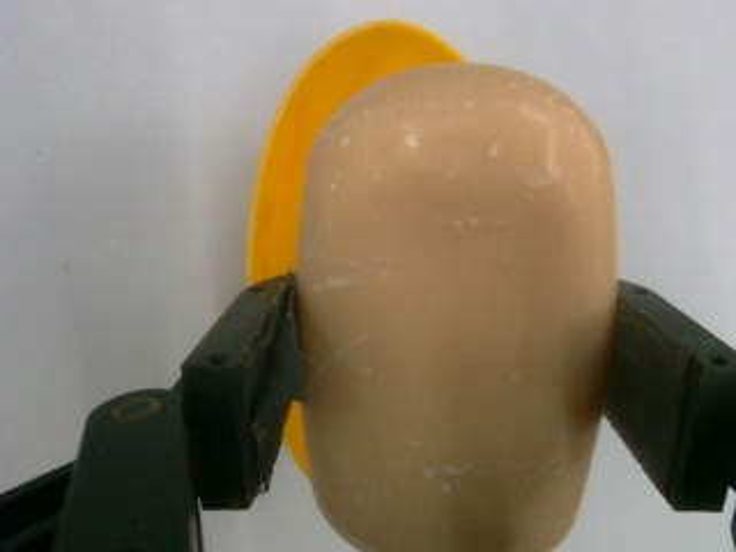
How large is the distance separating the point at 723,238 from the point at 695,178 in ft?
0.097

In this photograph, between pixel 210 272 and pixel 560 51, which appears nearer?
pixel 210 272

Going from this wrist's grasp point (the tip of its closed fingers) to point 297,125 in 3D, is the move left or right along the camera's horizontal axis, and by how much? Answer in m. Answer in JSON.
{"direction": "left", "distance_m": 0.033}

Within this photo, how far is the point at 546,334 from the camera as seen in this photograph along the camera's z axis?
76 millimetres

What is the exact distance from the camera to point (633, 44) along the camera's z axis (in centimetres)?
20.1

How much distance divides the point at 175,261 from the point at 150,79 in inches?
2.38

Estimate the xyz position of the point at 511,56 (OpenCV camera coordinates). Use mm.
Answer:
(56, -86, 191)

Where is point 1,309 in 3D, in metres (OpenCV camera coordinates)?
(-0.114, 0.010, 0.162)

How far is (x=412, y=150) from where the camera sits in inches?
2.75

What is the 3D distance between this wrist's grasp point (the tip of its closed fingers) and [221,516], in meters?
0.117

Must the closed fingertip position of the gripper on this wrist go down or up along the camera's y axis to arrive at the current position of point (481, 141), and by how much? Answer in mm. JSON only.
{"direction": "up", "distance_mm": 25}

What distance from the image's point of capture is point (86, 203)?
16.5 cm

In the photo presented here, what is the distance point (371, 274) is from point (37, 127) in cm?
14.4

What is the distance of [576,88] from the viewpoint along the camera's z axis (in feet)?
0.645

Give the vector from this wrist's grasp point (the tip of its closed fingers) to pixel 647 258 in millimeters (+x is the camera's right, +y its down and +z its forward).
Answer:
(102, -14, 91)

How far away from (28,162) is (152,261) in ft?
0.157

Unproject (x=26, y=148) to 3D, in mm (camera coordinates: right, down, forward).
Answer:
(-107, -40, 162)

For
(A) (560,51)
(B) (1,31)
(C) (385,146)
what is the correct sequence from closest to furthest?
(C) (385,146) → (B) (1,31) → (A) (560,51)

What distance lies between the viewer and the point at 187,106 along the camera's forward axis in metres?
0.171

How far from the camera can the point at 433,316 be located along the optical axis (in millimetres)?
76

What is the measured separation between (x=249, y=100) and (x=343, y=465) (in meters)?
0.132

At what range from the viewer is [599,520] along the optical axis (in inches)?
7.91

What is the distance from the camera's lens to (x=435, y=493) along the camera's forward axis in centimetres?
8.2

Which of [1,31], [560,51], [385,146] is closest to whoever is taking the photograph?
[385,146]

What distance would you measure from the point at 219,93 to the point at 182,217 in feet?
0.145

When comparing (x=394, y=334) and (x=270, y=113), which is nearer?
(x=394, y=334)

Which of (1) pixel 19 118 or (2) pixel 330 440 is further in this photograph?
(1) pixel 19 118
